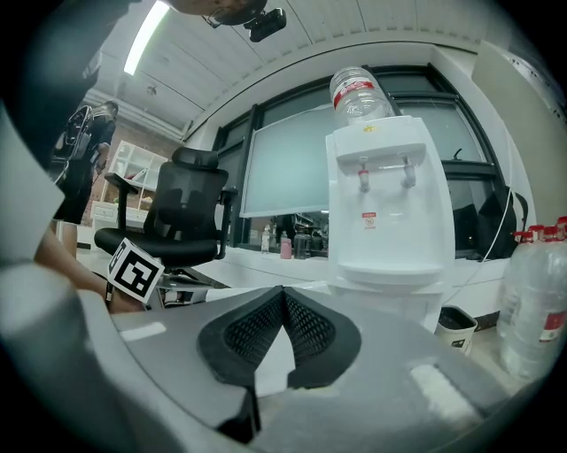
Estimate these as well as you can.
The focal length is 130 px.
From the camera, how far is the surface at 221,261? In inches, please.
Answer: 42.5
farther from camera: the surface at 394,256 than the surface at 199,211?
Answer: no
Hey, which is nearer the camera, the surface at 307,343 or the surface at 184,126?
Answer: surface at 307,343
